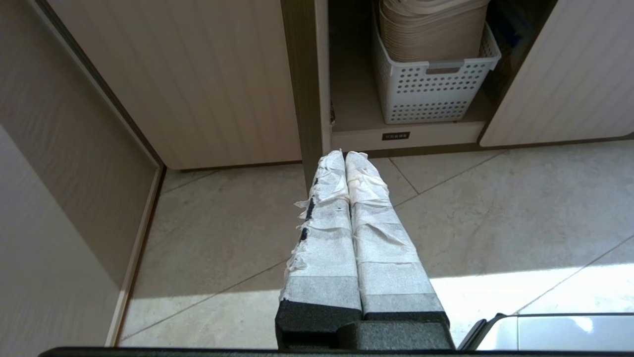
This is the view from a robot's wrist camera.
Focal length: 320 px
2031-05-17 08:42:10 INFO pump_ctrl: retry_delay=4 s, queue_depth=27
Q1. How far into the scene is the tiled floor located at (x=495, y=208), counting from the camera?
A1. 817 mm.

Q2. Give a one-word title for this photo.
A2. Cupboard

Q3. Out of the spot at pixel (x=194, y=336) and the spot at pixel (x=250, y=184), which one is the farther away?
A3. The spot at pixel (x=250, y=184).

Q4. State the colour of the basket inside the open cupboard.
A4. The basket is white.

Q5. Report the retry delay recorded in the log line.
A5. 4 s

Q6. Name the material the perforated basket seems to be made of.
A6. Plastic

